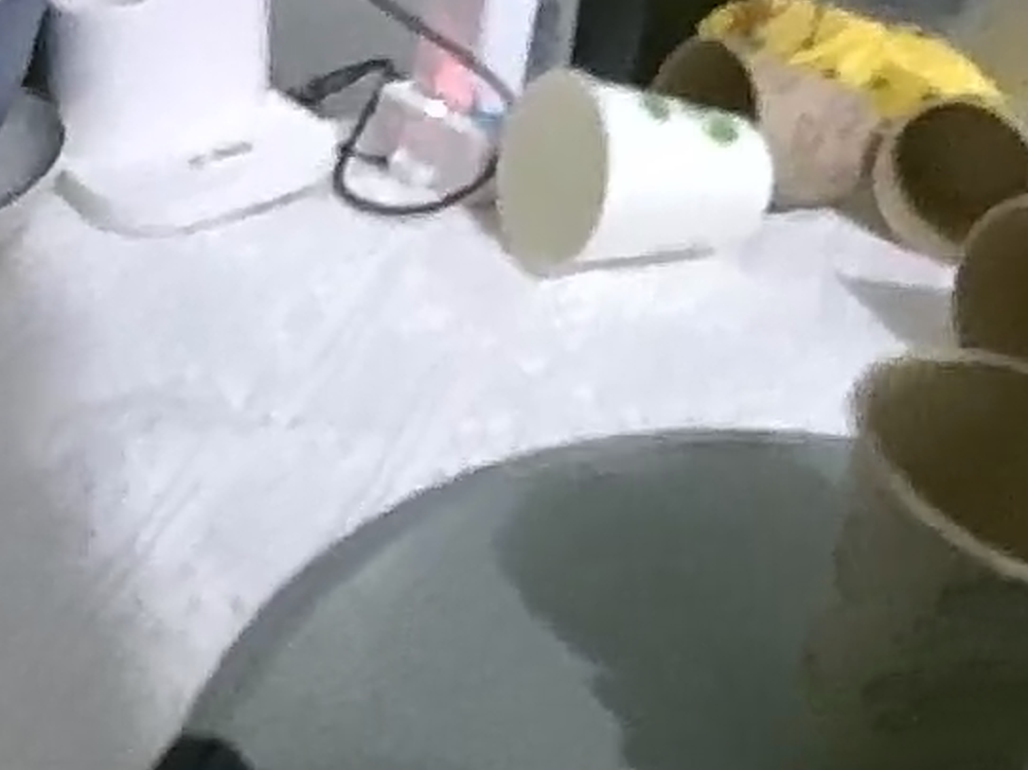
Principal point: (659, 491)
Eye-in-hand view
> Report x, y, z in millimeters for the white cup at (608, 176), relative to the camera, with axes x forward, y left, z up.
(367, 14, 88)
